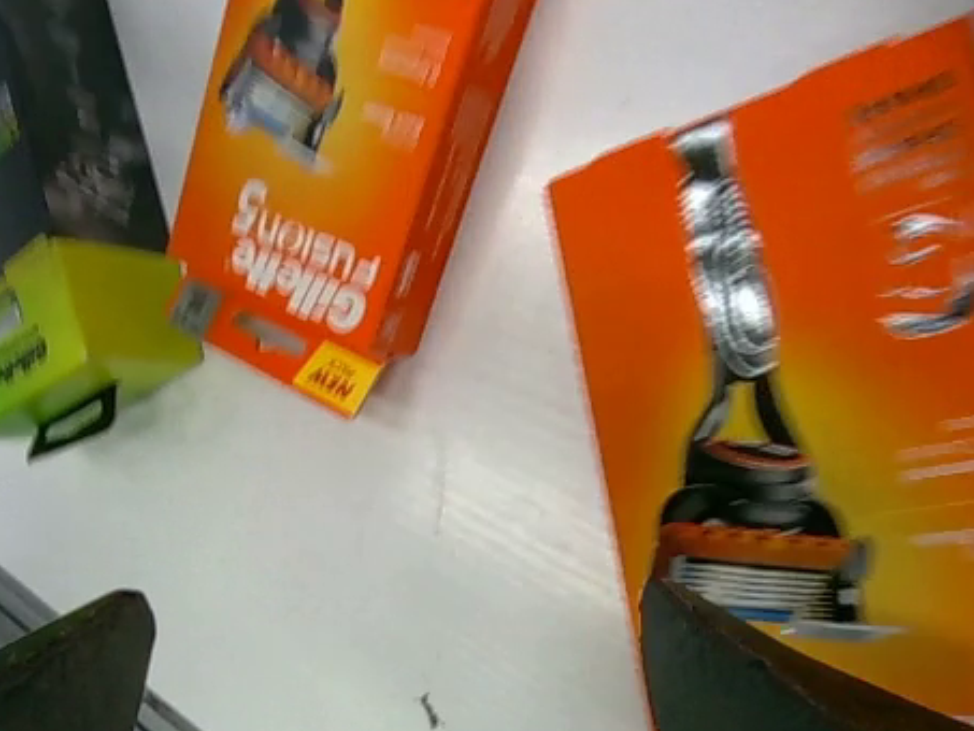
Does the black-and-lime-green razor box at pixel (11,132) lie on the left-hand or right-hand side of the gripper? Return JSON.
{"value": "left"}
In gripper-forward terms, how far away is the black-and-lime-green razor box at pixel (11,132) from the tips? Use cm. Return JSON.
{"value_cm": 20.5}
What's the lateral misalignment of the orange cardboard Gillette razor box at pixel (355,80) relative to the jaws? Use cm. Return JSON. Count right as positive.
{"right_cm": -1.4}
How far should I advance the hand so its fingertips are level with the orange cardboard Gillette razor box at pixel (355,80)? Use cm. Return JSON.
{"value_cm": 17.7}
